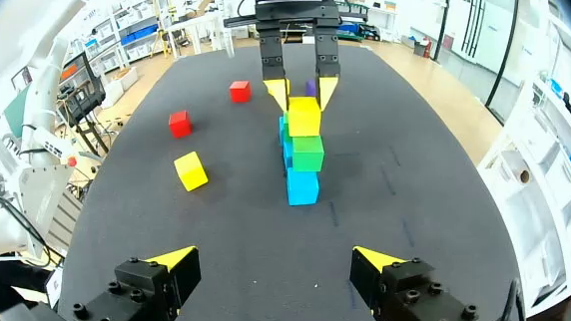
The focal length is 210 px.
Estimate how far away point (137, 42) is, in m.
2.871
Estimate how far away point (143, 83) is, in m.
2.286
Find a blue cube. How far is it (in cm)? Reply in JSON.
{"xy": [301, 182], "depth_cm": 21.3}
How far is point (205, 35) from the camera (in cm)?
298.5
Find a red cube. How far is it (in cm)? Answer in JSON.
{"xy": [180, 124], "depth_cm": 29.6}
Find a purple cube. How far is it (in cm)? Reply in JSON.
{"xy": [308, 86], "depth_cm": 35.6}
